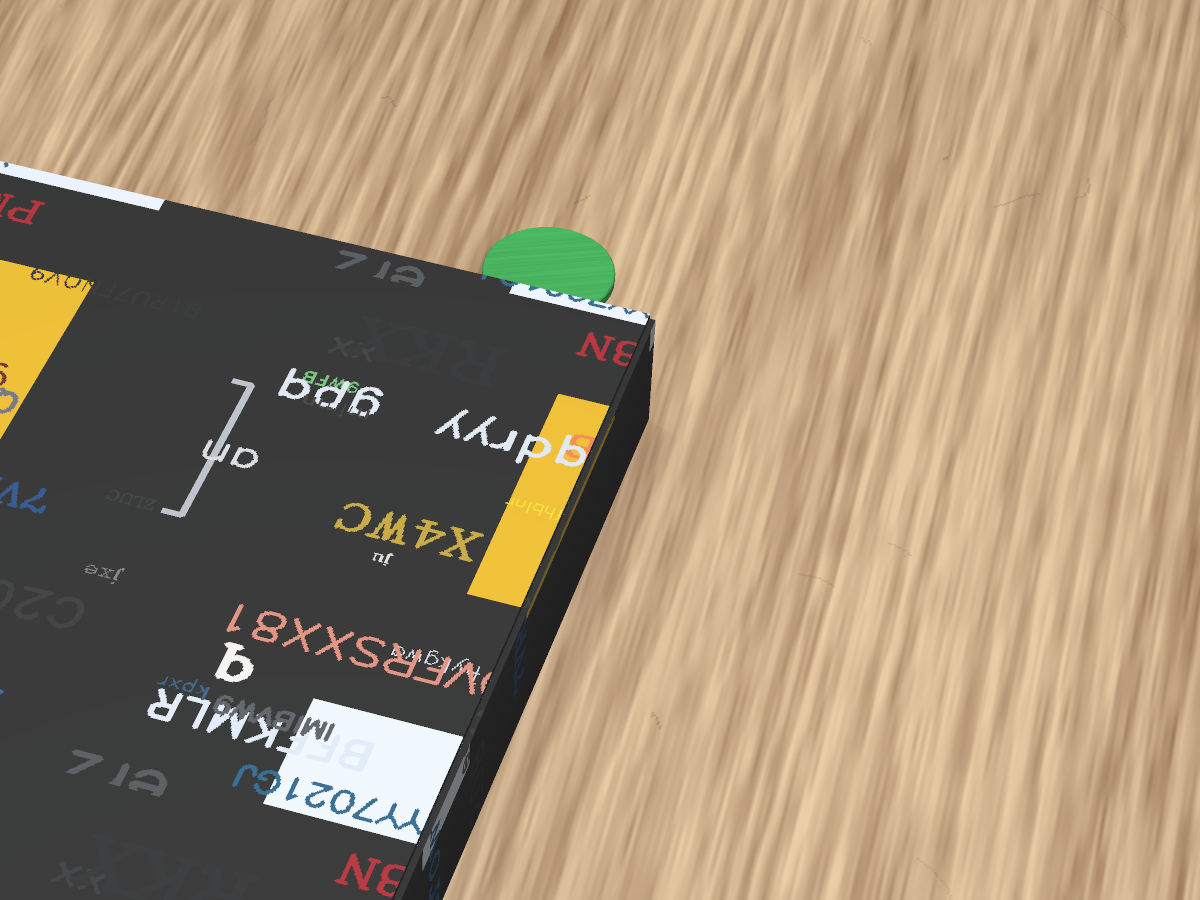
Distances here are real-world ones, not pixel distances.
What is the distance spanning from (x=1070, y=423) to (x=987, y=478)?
0.065 feet

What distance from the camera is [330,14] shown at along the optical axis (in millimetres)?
732

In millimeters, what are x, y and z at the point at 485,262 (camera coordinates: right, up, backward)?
(-19, 32, -682)

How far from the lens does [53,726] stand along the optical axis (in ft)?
1.888

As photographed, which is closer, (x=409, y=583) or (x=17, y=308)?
(x=409, y=583)

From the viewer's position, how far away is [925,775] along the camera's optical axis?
607mm

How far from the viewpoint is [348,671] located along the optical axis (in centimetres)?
58.5

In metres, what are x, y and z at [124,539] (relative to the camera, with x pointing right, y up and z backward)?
(-0.071, -0.013, -0.603)

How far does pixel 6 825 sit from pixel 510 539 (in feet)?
0.298

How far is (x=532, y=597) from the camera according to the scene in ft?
1.965

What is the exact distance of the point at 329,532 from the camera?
60.5 centimetres

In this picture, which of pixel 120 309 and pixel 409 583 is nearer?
pixel 409 583

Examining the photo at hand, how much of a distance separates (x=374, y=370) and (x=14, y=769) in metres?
0.097

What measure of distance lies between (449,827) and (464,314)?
9.9cm

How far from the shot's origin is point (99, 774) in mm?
569

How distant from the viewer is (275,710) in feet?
1.901

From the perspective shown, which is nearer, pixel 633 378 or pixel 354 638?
pixel 354 638

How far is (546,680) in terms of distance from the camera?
617 millimetres

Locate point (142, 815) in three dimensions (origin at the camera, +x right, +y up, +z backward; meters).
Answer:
(-0.064, -0.051, -0.564)

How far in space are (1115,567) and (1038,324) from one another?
5.7 centimetres

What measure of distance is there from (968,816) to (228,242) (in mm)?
154
